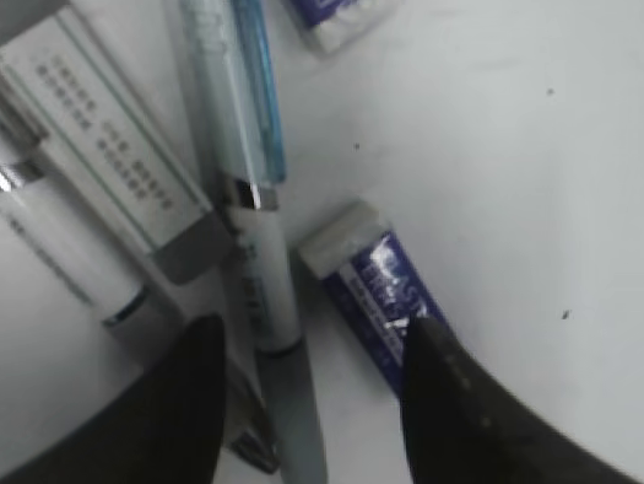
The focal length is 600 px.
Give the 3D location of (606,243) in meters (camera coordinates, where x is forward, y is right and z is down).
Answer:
(0.160, 0.073, 0.000)

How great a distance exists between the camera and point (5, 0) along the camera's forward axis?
0.103 metres

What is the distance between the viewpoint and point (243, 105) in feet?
0.395

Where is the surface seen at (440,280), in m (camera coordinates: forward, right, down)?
(0.149, 0.029, 0.009)

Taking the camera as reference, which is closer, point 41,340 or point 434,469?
point 434,469

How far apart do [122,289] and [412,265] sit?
6.2cm

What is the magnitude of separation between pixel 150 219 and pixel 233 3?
0.045 metres

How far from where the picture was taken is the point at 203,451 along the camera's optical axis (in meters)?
0.102

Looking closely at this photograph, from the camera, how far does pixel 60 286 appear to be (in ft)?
0.407

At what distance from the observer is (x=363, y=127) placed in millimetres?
132

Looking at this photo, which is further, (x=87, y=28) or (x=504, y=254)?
(x=504, y=254)

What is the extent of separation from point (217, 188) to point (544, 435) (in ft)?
0.250

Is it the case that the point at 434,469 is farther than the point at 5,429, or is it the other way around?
the point at 5,429

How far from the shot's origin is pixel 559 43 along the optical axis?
0.458ft

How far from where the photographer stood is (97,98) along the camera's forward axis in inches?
4.38

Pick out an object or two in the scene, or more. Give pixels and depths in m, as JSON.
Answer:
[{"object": "blue-sleeved eraser", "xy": [373, 277], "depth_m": 0.133}, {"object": "pen", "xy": [258, 259], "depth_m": 0.127}]

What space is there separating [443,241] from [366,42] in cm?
5.1

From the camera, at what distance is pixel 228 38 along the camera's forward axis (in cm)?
11.6
